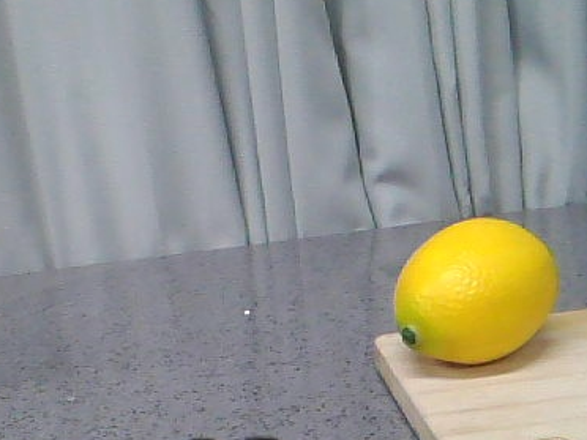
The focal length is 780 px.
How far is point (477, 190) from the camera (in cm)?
73.6
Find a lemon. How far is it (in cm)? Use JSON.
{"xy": [477, 289], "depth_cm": 35.2}
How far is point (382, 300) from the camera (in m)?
0.546
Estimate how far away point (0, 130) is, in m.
0.706
